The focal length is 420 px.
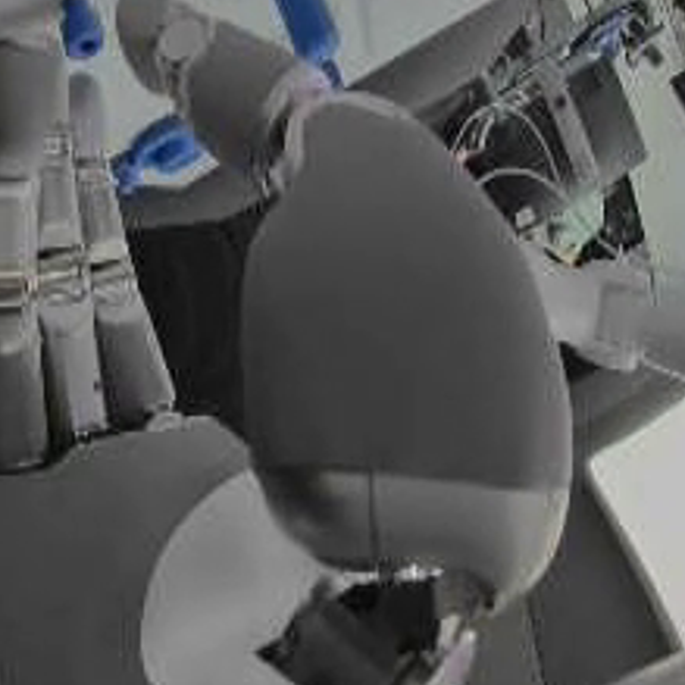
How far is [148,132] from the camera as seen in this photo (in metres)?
0.23

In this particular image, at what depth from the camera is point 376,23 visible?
0.26 m

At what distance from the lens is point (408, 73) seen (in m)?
0.45

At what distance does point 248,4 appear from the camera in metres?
0.15

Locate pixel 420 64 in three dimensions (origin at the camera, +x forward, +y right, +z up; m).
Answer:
(0.435, 0.102, 0.238)

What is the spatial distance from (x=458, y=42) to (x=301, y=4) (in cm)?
39.2

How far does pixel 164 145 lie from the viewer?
0.24 metres

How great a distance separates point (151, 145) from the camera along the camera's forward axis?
23.2 centimetres

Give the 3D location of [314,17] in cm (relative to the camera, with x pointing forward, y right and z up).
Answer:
(11.8, -0.4, 8.2)

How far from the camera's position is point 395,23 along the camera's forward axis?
277 mm

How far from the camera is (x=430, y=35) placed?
14.07 inches

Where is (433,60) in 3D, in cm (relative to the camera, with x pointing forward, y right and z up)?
(45.4, 12.2, 25.0)

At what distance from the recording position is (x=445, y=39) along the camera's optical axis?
0.40 m
